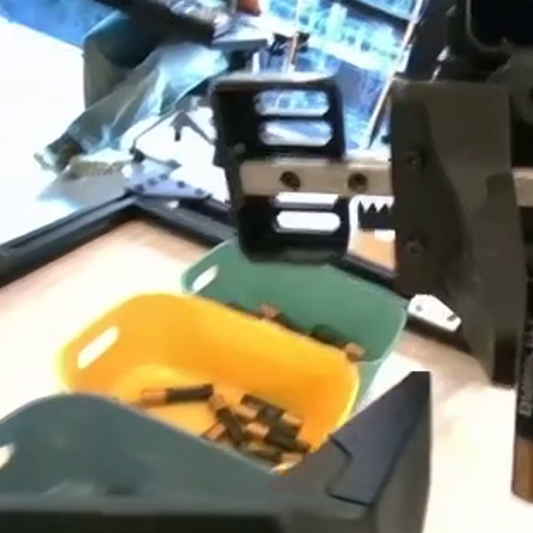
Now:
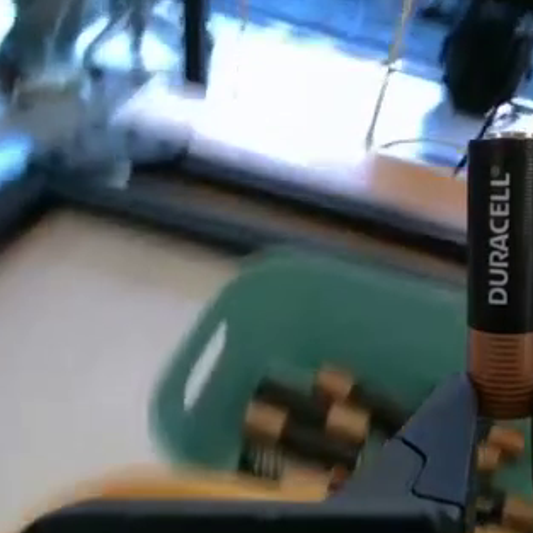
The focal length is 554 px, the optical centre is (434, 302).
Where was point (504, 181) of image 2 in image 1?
moved
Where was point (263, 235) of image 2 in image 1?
hidden
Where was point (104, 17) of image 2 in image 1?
[155, 116]
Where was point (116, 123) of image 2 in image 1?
[175, 178]
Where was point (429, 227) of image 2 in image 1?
[350, 257]
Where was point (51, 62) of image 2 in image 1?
[106, 144]
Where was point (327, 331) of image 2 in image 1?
[271, 285]
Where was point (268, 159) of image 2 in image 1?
hidden
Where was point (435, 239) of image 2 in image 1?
[351, 264]
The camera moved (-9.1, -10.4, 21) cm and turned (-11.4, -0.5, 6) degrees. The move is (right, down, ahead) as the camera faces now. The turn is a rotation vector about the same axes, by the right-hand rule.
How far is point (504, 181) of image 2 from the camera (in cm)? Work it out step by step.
In image 1: it moved, so can't triangulate
Depth by eye ~ 9.0 cm
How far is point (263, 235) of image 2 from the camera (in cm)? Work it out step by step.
In image 1: hidden, so can't triangulate
Depth by eye ~ 30.6 cm
